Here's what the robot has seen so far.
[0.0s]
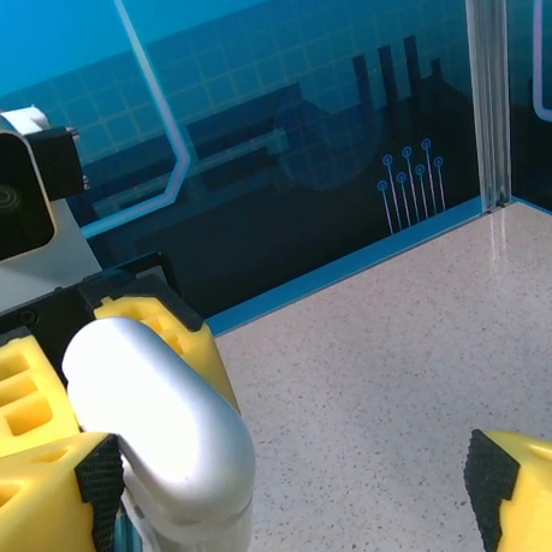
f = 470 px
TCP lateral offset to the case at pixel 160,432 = left 1.0 in
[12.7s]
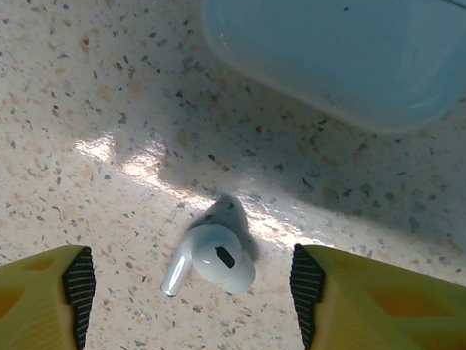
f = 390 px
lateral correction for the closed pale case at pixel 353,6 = right
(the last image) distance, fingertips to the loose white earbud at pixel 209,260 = 0.6 in
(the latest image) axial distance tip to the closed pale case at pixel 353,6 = 0.3 in
